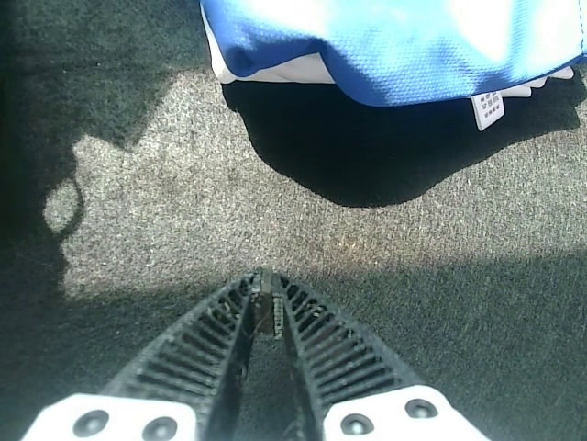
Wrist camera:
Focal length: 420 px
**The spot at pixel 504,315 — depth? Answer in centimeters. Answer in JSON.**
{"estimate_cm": 17.8}

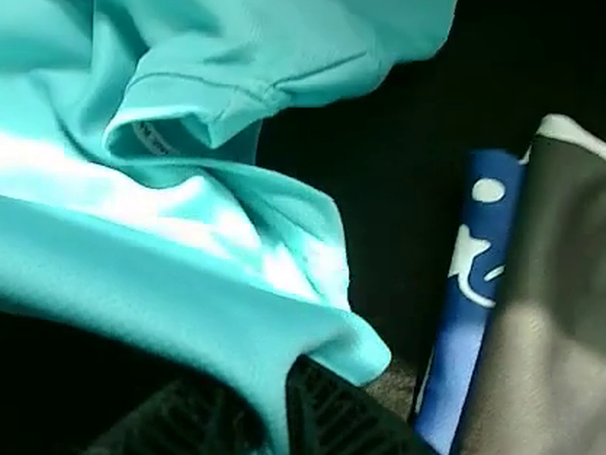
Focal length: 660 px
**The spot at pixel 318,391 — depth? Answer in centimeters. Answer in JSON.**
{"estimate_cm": 12.0}

